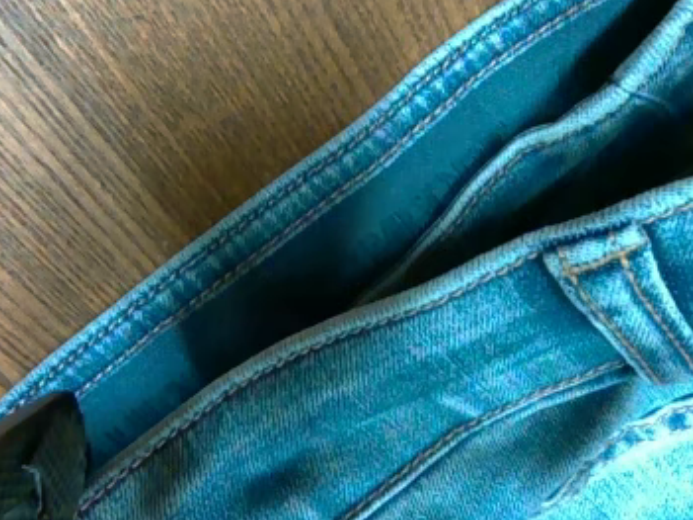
Describe the move, relative to the hand, that would put the fingertips at the jeans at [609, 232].
=> Right by 0.032 m, up by 0.026 m, forward by 0.013 m
